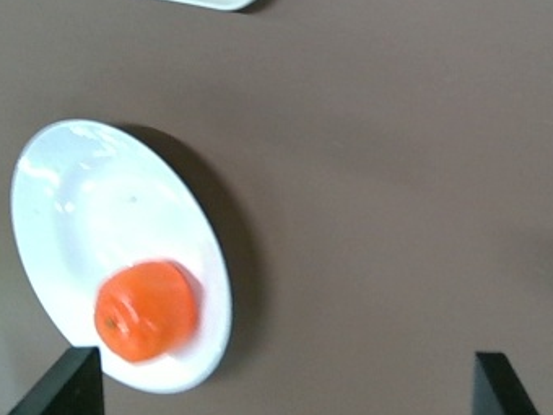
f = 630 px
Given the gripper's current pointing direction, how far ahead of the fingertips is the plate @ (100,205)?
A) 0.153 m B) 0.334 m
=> B) 0.334 m
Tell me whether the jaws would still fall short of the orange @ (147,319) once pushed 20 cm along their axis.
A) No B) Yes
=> B) Yes
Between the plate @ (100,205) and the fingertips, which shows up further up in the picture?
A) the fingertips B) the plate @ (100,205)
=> B) the plate @ (100,205)
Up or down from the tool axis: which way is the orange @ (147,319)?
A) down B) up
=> A) down
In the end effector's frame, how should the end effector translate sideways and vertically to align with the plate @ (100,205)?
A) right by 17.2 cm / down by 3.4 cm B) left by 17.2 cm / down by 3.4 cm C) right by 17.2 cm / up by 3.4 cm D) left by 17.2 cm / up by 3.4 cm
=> B) left by 17.2 cm / down by 3.4 cm
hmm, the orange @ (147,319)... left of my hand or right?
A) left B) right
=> A) left
